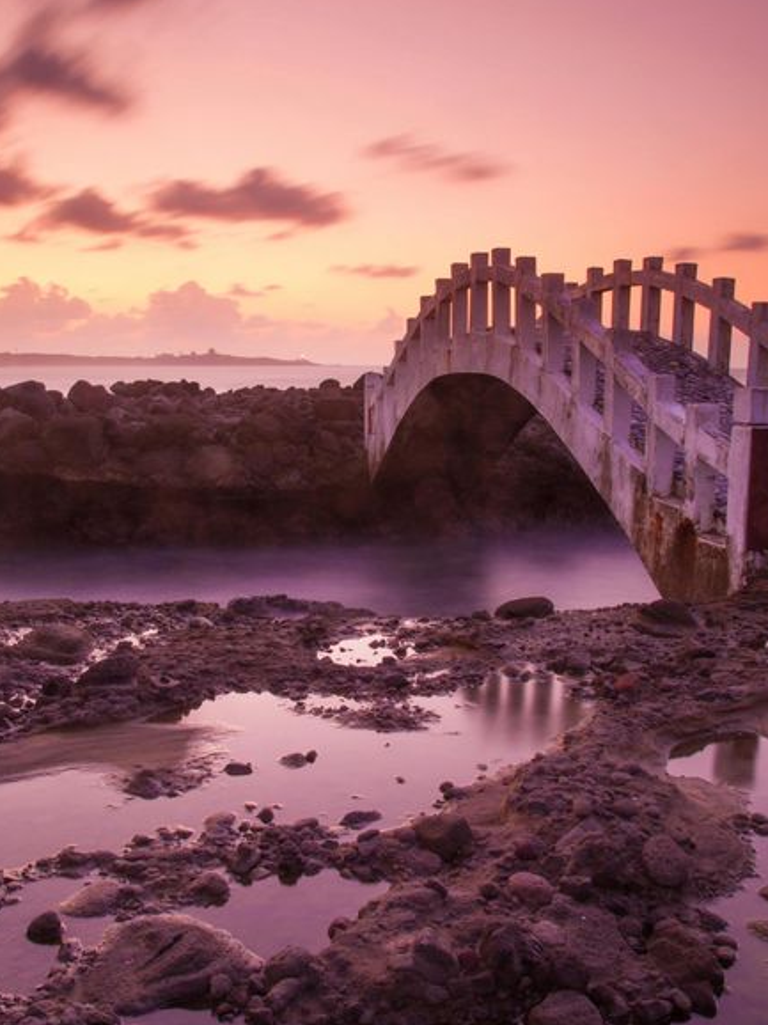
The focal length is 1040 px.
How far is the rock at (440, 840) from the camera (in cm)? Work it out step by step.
Endpoints: (413, 837), (474, 837)
Actual span ~ 30.4 cm
Span in pixels = 474 - 413 = 61 px
Depth = focal length * actual span / span in pixels = 1040 * 30.4 / 61 = 518.3 cm
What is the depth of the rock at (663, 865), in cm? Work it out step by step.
Endpoints: (665, 835), (665, 889)
Actual span ~ 24.8 cm
Span in pixels = 889 - 835 = 54 px
Depth = focal length * actual span / span in pixels = 1040 * 24.8 / 54 = 477.6 cm
